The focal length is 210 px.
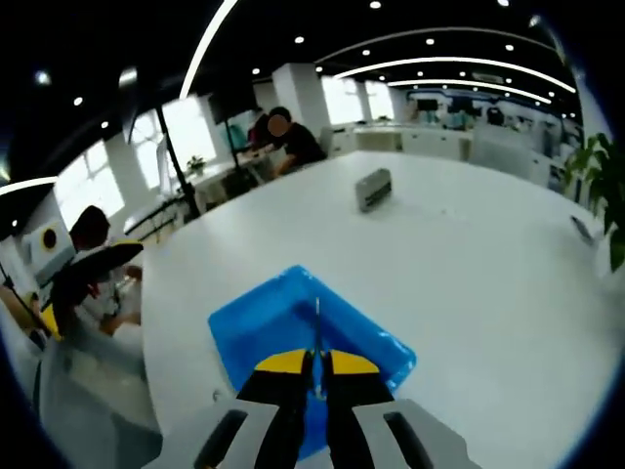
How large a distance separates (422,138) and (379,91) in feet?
13.91

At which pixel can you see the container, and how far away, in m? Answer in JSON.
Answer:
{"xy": [265, 321], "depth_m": 0.236}

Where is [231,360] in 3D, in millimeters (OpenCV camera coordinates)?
(-77, 103, 160)

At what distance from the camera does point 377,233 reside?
365 mm

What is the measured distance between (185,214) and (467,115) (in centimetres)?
550.1

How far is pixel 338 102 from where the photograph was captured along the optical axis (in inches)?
161.40

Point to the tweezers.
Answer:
[316, 327]

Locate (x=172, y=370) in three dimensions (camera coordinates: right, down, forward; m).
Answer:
(-0.190, 0.162, 0.190)

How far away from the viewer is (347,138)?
2.84 m

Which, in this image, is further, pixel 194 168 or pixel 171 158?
pixel 194 168

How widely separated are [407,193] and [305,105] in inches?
143.04

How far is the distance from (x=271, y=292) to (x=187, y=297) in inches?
7.83

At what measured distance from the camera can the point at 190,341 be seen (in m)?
0.23

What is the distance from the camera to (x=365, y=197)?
413 millimetres

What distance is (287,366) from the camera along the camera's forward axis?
0.08 metres

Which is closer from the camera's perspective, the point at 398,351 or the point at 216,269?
the point at 398,351

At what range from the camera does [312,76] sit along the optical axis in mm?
2927

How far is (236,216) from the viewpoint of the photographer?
22.96 inches

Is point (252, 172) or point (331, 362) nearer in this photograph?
point (331, 362)
